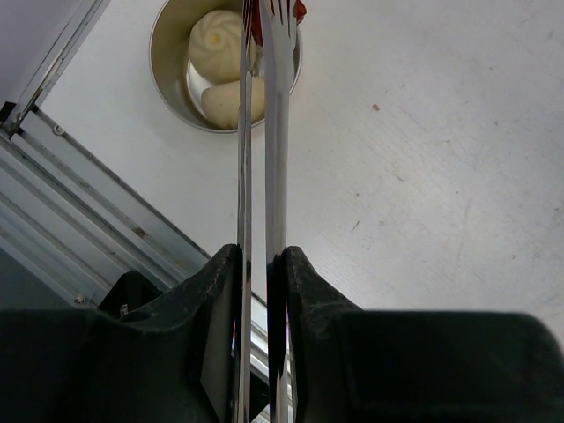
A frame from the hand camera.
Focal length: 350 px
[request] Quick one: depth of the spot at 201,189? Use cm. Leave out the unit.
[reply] 33.5
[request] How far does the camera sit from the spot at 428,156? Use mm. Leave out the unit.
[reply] 311
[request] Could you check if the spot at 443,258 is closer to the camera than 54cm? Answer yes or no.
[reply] Yes
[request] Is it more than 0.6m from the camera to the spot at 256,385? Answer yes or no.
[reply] No
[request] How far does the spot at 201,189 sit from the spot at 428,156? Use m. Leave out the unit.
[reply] 0.213
